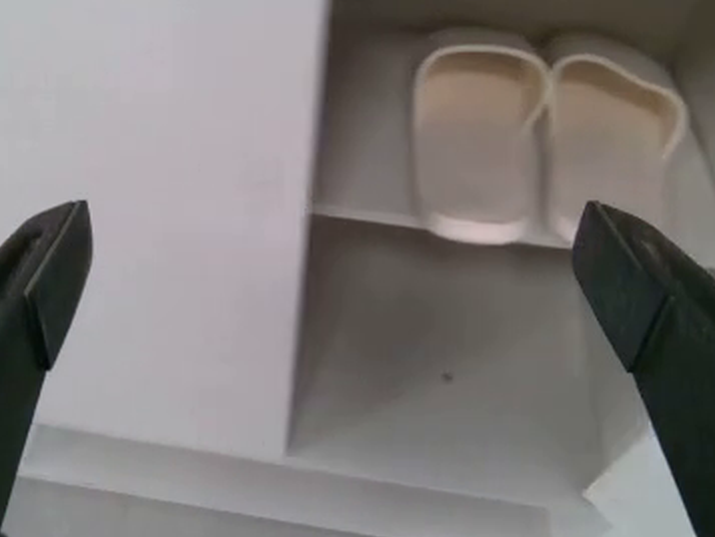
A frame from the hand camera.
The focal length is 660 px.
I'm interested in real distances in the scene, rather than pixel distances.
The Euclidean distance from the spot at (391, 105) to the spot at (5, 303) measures 44.8 cm.
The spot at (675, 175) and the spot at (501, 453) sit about 27.1 cm from each other.
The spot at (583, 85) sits 51.2 cm from the camera.
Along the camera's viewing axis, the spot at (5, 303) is 9.0 cm out.
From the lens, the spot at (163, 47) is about 27.5 cm away.
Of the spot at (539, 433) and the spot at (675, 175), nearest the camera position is the spot at (675, 175).
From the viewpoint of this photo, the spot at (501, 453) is 59.0 cm away.
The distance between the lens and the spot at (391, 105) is 51.2 cm.
